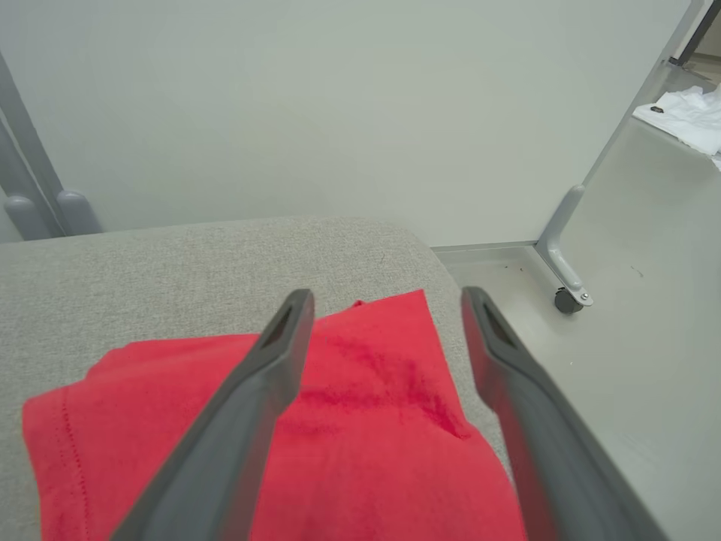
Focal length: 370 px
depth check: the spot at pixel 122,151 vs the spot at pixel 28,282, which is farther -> spot at pixel 122,151
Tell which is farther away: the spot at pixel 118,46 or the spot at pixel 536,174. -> spot at pixel 536,174
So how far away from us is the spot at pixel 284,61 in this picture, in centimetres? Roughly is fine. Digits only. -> 51
